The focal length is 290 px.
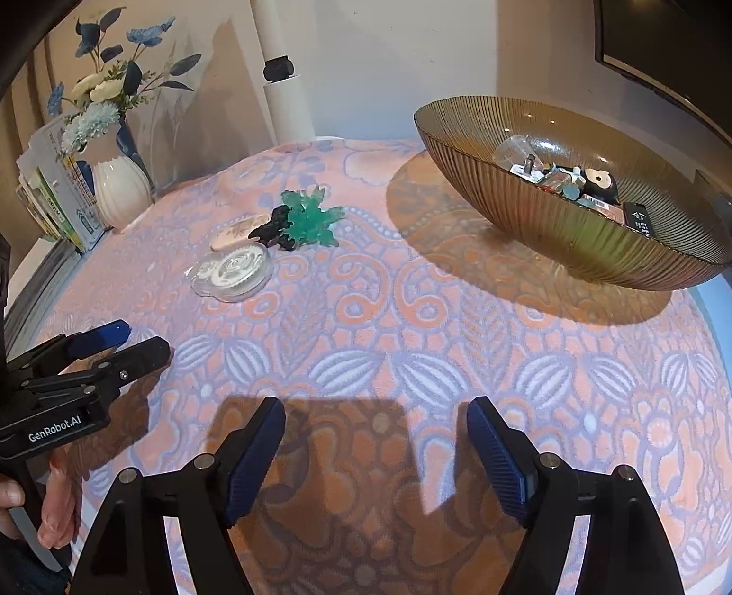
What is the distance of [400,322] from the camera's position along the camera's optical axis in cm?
14.9

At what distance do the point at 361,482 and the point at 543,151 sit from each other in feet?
1.03

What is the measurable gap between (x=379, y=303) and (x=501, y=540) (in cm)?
13.0

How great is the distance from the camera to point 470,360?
0.417 ft

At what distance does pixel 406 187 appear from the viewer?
24.1cm

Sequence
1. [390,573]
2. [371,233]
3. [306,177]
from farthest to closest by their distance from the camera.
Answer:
1. [306,177]
2. [371,233]
3. [390,573]

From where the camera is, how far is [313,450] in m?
0.11

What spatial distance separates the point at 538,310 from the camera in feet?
0.45

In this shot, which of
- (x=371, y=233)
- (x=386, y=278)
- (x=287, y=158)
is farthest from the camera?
(x=287, y=158)

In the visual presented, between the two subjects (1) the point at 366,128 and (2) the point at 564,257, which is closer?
(2) the point at 564,257

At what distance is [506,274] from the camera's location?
15.8 cm

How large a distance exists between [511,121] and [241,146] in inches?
15.92

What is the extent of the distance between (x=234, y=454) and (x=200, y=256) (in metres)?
0.20

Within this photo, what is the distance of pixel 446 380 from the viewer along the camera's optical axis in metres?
0.12

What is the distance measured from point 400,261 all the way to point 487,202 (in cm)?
6.6

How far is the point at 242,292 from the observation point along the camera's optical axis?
17.7 cm

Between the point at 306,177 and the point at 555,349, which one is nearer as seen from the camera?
the point at 555,349

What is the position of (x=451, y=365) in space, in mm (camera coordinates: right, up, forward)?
(39, -31, 128)

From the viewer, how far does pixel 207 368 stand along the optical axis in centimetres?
14.6

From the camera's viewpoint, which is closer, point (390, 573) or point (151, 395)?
point (390, 573)

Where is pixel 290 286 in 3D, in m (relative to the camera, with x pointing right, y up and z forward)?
(-0.047, 0.007, 0.179)

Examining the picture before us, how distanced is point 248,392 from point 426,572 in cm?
11.6

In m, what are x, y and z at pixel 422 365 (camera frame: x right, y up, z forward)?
(0.026, -0.031, 0.130)
